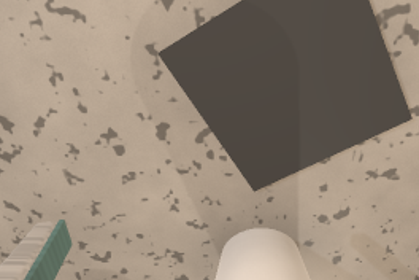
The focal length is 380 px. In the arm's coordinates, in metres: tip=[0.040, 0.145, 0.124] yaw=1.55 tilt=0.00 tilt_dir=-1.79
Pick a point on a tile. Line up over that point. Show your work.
Tile: pixel (292, 71)
Going straight down, the gripper lands at: (256, 80)
Error right in the picture ≈ 0.017 m
Error up in the picture ≈ 0.005 m
Picture right, in the arm's axes = (cos(yaw), sin(yaw)) = (cos(1.55), sin(1.55)) = (0.021, 1.000)
Picture up, in the arm's axes = (-sin(yaw), cos(yaw)) = (-1.000, 0.021)
Move = error right * picture right + error up * picture up = 0.017 * (0.021, 1.000) + 0.005 * (-1.000, 0.021) = (-0.005, 0.017) m
Target = tip + move = (0.040, 0.145) + (-0.005, 0.017) = (0.035, 0.162) m
Length of the move = sqrt((-0.005)^2 + 0.017^2) = 0.018 m
Already lined up (within 0.02 m)? 0.018 < 0.02, so yes
